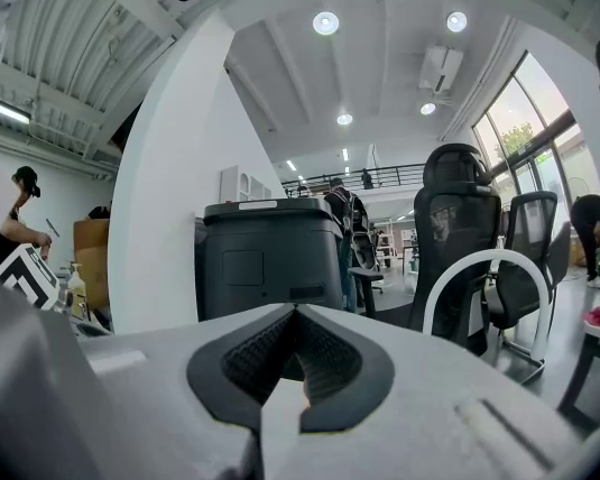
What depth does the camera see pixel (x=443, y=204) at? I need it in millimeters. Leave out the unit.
415
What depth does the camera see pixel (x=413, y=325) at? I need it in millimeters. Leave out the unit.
498
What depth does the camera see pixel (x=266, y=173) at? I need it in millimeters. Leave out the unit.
3062
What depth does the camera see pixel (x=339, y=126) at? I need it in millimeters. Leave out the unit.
4737
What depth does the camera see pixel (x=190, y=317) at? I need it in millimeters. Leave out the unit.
515
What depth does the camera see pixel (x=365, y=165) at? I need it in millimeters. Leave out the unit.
5503
